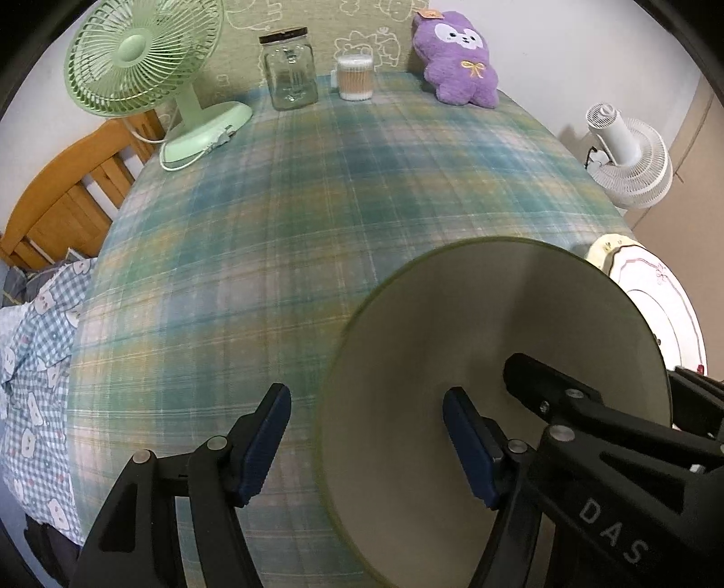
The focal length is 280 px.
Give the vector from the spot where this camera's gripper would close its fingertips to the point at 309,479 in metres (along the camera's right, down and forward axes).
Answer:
(-0.033, 0.063, 0.013)

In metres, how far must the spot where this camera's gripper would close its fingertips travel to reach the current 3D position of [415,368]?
0.037

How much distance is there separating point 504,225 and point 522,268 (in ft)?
0.517

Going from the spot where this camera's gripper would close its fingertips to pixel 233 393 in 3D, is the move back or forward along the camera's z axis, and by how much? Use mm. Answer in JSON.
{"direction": "forward", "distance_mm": 35}

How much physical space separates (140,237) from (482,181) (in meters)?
0.385

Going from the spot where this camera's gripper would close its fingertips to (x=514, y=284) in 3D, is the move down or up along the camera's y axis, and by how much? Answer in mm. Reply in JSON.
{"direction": "up", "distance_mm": 47}

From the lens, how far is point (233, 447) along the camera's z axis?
0.230 feet

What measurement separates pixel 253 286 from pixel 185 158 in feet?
0.955

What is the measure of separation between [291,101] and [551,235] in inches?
15.66

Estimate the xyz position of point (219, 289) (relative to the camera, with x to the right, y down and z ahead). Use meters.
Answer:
(-0.115, -0.020, 0.199)

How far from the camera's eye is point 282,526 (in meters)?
0.129

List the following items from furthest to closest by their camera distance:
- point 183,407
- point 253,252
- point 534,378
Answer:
point 253,252 > point 183,407 > point 534,378

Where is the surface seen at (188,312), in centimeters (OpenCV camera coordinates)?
(-14.2, -0.2, 19.1)

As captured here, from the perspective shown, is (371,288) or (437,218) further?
(437,218)

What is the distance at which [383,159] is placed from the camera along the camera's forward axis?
0.860ft

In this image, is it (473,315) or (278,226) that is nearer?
(473,315)

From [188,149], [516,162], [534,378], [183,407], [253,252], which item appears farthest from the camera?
[188,149]

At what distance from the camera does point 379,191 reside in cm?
23.9

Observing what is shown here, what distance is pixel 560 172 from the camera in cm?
26.9

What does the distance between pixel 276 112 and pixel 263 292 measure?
13.40 inches

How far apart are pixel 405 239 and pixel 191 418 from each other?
0.689ft

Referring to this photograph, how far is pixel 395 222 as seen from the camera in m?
0.222

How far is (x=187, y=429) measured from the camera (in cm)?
15.4

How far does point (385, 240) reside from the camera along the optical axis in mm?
214

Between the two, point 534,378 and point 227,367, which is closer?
point 534,378

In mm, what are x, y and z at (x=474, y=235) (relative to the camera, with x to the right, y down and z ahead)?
(93, -67, 216)

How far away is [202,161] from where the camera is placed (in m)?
0.287
